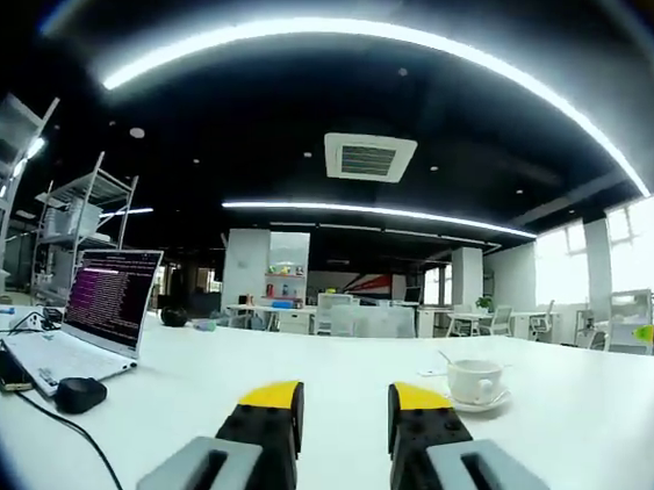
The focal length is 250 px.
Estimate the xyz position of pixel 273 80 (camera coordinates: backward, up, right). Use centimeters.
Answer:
(-177.6, 146.2, -48.2)

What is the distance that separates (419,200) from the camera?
3.799m

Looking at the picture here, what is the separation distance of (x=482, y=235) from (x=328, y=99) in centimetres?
487.6

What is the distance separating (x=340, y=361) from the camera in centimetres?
63.8

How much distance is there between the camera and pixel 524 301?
4.463 meters

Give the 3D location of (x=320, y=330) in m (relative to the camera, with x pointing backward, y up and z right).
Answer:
(-3.017, -1.090, -0.095)

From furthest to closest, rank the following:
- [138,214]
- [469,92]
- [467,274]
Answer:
[467,274], [138,214], [469,92]

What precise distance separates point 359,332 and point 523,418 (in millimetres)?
1002

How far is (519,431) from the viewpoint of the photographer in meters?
0.175

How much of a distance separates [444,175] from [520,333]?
2927 mm

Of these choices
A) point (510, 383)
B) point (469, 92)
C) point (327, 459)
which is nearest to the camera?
point (327, 459)

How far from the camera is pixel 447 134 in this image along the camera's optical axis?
2215mm

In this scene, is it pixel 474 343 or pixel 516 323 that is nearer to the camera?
pixel 474 343

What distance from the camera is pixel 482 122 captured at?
1902 mm

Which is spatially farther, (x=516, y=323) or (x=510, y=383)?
(x=516, y=323)

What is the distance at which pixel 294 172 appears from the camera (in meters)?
3.289

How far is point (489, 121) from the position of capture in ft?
6.080

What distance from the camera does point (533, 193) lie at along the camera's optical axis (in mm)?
2832

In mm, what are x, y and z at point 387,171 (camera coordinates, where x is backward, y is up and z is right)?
(-2819, 903, 715)

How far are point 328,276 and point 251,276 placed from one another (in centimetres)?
173.9

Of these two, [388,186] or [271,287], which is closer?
[388,186]

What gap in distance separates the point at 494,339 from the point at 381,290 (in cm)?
451.8

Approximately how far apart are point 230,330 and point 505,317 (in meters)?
3.974
